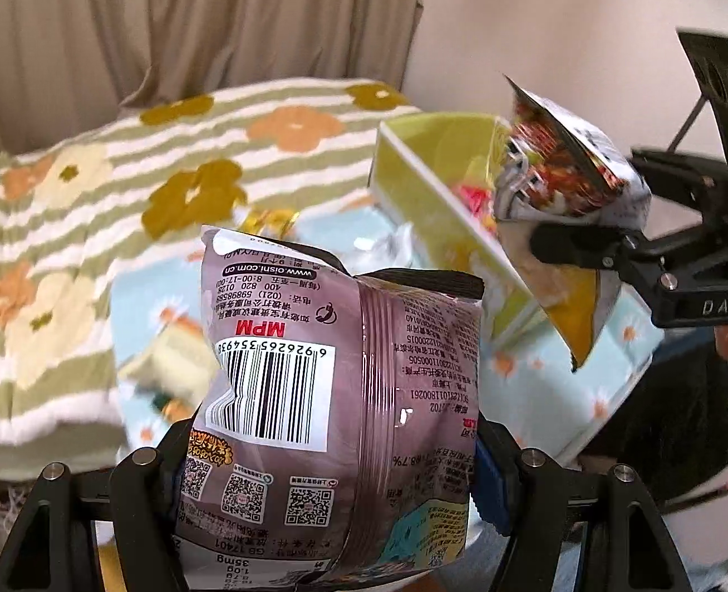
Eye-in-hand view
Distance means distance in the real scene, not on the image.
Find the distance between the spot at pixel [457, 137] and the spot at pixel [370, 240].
26.6 cm

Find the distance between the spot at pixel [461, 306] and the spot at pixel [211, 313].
7.8 cm

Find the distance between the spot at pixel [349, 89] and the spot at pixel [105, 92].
105.3 cm

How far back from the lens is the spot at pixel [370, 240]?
51.9 cm

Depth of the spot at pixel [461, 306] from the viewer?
11.1 cm

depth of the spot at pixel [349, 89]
129.9 cm

